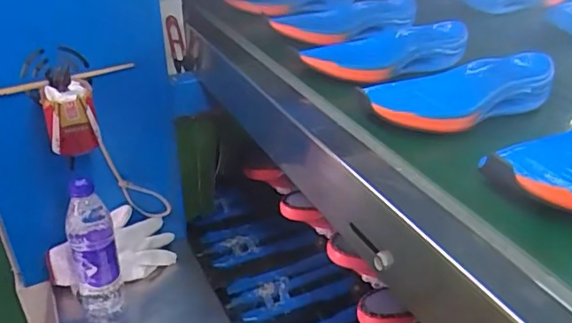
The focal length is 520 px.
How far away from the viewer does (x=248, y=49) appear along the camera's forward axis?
0.731 meters

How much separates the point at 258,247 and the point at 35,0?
1.874ft

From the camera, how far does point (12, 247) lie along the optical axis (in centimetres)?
81.9

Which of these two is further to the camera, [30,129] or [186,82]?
[186,82]

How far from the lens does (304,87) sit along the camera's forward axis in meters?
0.606

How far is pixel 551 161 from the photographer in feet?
1.456

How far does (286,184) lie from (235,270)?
7.47 inches

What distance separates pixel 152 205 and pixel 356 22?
1.451 ft

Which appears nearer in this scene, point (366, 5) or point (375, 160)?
point (375, 160)

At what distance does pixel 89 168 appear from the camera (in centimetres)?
79.7

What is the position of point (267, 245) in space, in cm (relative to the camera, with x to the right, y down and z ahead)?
(-3.5, 15.9, 99.1)

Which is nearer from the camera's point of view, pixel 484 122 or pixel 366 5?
pixel 484 122

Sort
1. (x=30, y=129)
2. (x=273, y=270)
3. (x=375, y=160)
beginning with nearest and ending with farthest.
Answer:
(x=375, y=160)
(x=30, y=129)
(x=273, y=270)

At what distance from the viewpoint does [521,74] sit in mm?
544

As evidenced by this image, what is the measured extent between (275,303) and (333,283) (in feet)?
0.348

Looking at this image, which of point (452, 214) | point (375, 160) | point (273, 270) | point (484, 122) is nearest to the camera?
point (452, 214)

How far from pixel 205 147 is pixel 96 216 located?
0.836 feet

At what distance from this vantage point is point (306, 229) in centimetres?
102.2

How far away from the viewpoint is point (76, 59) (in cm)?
73.3

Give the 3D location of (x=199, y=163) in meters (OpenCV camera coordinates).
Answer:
(-0.162, 0.004, 0.979)

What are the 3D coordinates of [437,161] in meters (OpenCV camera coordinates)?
(0.149, 0.000, 0.512)

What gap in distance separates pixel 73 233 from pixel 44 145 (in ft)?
0.445

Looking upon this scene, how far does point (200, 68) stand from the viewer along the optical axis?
0.818 metres
